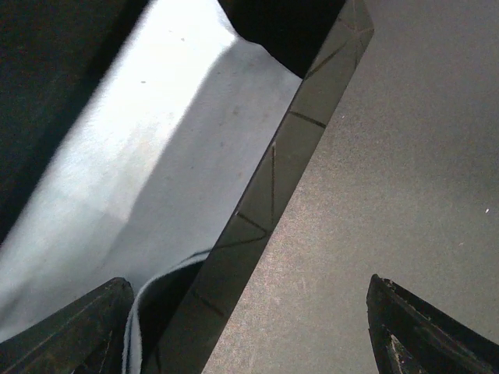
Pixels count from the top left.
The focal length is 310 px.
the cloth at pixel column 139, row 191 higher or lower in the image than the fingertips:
higher
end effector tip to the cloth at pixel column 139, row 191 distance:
0.049 metres
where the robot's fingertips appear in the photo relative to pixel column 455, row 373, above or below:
above
